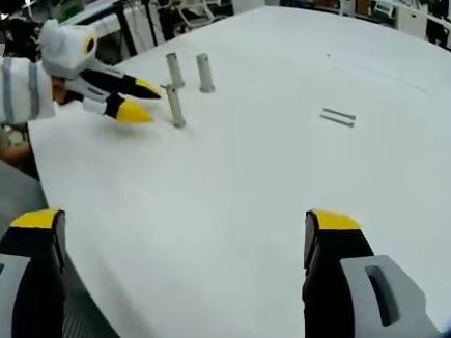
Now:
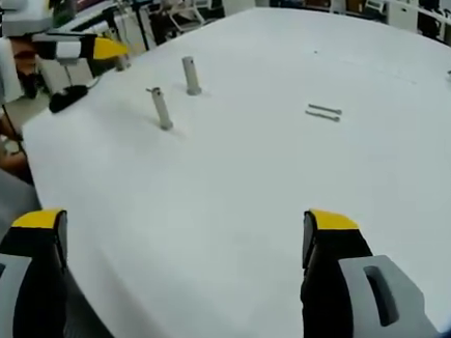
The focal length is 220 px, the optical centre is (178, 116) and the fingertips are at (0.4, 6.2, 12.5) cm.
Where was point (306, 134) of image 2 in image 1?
[320, 139]
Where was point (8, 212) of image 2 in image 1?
[12, 206]
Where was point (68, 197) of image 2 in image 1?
[74, 193]
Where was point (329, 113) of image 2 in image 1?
[343, 118]
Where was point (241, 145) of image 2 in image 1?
[255, 147]
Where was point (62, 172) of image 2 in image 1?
[69, 168]
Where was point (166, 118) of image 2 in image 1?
[179, 116]
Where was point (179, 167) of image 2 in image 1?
[192, 167]
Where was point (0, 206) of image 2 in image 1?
[4, 201]
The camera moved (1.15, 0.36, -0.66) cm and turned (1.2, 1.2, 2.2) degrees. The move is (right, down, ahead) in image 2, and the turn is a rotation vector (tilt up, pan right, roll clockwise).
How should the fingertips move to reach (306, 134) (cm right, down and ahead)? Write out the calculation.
Same point in image 1: (320, 139)
Lens distortion: too large to triangulate
Depth by eye ~ 23.9 cm
Right of the camera ~ 15.9 cm
Down from the camera ~ 2.3 cm
Offset = (right, down, depth) - fingertips = (15.9, 2.3, 23.9) - (0.4, 6.2, 12.5) = (15.5, -3.9, 11.4) cm
If I closed now, would that point be between the fingertips? no
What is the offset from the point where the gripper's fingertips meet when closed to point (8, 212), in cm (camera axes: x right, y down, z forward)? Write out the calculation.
Same point in image 1: (12, 206)
Lens distortion: too large to triangulate
Depth by eye ~ 19.5 cm
Right of the camera ~ -21.4 cm
Down from the camera ~ 12.1 cm
Offset = (right, down, depth) - fingertips = (-21.4, 12.1, 19.5) - (0.4, 6.2, 12.5) = (-21.8, 5.9, 7.0) cm
If I closed now, would that point be between the fingertips? no
